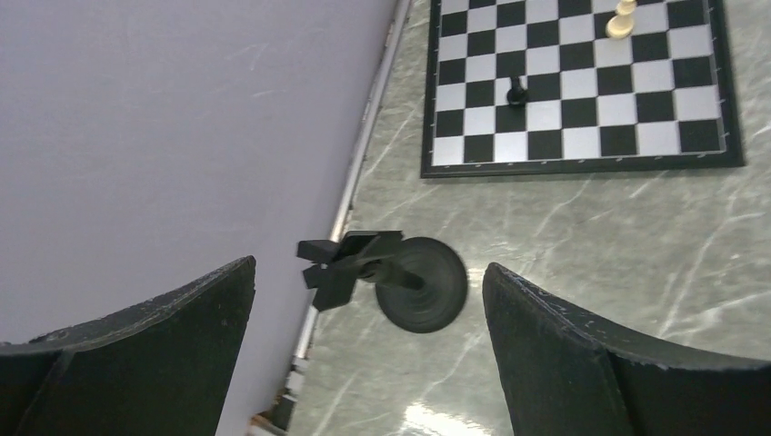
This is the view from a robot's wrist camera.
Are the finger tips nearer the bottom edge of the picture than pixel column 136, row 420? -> no
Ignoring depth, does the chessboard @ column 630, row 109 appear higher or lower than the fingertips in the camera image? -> higher
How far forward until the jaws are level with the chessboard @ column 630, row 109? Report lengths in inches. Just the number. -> 10.7
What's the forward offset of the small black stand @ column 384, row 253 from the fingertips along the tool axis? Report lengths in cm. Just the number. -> 5.7
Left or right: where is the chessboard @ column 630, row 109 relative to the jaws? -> right
